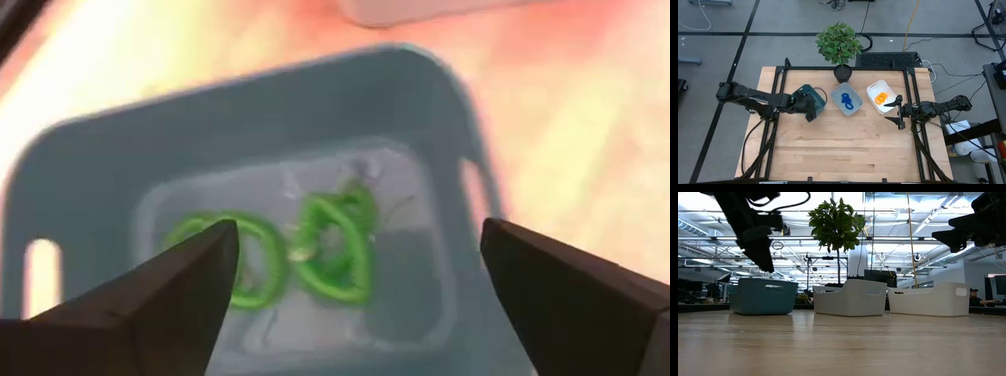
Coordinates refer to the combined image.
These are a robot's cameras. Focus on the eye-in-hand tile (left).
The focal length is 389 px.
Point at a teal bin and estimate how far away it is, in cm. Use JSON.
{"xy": [77, 172], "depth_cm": 19.6}
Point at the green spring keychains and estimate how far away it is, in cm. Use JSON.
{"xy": [336, 253], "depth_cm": 21.1}
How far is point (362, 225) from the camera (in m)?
0.213
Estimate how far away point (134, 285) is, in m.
0.069
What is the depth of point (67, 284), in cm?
18.8
